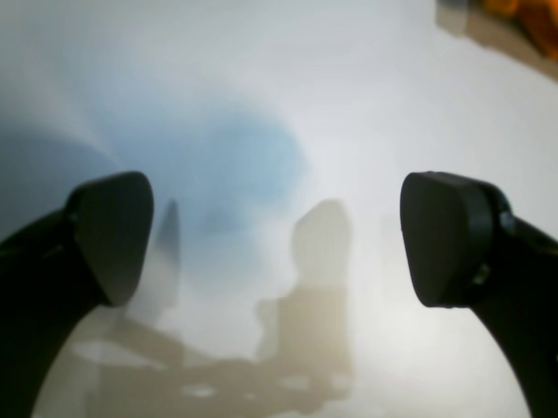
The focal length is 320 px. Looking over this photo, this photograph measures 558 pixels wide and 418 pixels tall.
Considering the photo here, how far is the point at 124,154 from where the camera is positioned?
0.466ft

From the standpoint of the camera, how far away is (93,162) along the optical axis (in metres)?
0.140

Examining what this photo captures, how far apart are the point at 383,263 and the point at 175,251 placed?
3.99 inches

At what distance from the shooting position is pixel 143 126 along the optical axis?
14.4cm

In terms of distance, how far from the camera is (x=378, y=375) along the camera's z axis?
156mm

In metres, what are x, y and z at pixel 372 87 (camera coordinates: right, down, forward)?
(0.048, -0.062, 0.161)

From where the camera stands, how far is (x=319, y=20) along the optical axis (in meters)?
0.158

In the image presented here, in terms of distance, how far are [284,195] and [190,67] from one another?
0.244ft

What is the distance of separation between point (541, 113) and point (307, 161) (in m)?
0.138

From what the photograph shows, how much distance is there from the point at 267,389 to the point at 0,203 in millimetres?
145

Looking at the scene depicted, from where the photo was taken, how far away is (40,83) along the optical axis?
0.139 metres

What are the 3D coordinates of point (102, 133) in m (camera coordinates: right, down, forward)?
(-0.078, -0.033, 0.141)

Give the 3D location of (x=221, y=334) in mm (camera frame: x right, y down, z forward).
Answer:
(-26, 58, 146)

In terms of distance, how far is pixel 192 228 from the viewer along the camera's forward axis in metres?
0.146

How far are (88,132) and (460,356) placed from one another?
21.4cm

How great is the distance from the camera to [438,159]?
165mm

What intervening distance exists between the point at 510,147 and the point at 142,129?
190 millimetres

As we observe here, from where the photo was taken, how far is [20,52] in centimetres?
13.9
